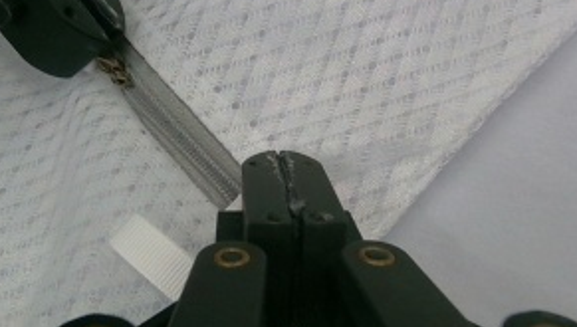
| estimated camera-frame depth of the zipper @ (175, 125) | 124 mm |
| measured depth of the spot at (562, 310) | 97 mm |
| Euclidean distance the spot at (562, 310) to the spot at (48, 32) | 136 mm |
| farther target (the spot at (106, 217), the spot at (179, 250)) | The spot at (106, 217) |
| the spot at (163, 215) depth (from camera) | 113 mm |
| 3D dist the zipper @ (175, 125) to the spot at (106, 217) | 32 mm |
